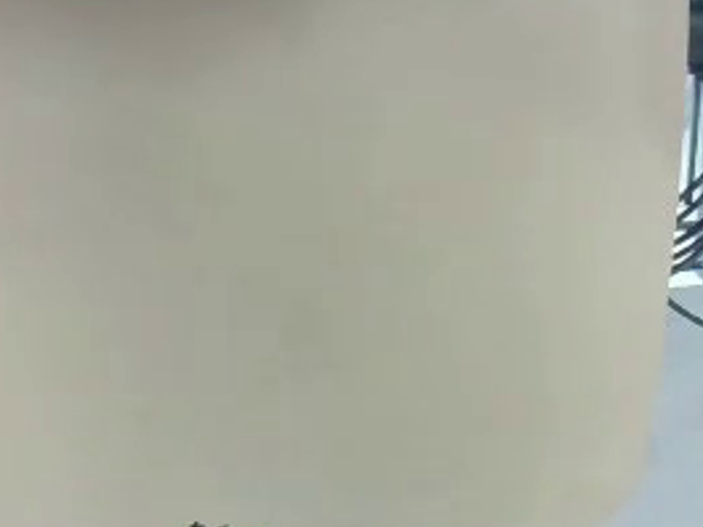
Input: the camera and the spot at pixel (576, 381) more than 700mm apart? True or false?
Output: False
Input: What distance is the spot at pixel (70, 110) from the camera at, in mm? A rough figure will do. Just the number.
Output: 380
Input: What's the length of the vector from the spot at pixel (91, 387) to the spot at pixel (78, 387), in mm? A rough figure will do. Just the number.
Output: 6
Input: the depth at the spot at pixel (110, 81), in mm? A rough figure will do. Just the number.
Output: 378
